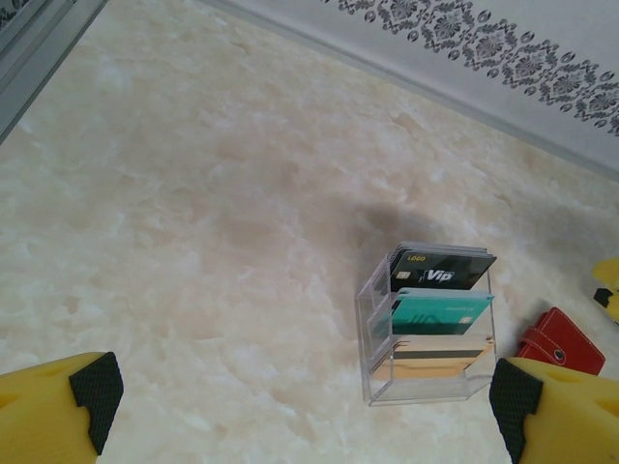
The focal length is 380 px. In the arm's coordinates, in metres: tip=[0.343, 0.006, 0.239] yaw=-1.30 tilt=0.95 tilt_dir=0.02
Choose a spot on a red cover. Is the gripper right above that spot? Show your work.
Red cover: pixel (553, 342)
Going straight down, the gripper lands at: (207, 403)
Error right in the picture: about 0.331 m
Error up in the picture: about 0.060 m
Picture right, in the arm's axes = (cos(yaw), sin(yaw)) = (cos(-1.30), sin(-1.30)) = (0.267, -0.964)
Picture up, in the arm's axes = (-sin(yaw), cos(yaw)) = (0.964, 0.267)
Move = error right * picture right + error up * picture up = 0.331 * (0.267, -0.964) + 0.060 * (0.964, 0.267) = (0.146, -0.303) m
Goal = tip + move = (0.343, 0.006) + (0.146, -0.303) = (0.489, -0.297) m
Distance to move = sqrt(0.146^2 + (-0.303)^2) = 0.336 m
Lined up (within 0.02 m)? 0.336 >= 0.02, so no
